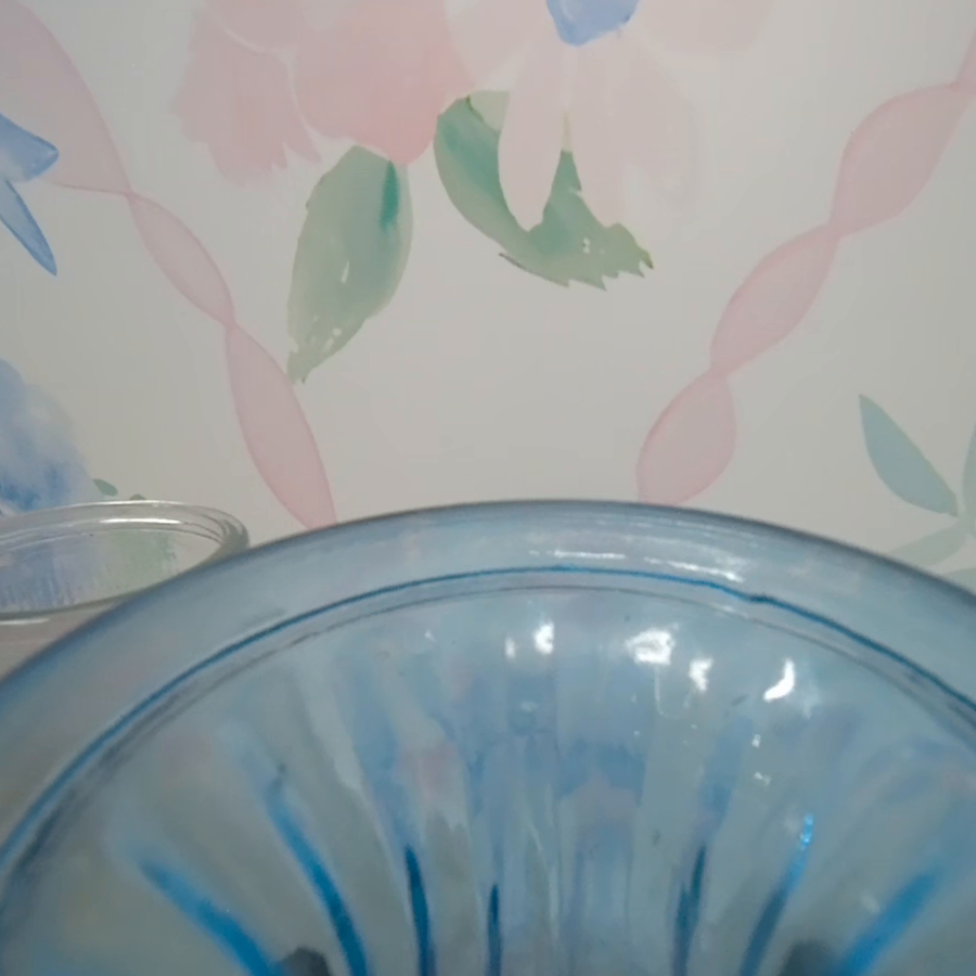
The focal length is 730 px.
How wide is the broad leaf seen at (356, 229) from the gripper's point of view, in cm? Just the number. 4.4
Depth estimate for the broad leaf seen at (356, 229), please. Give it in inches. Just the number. 11.0
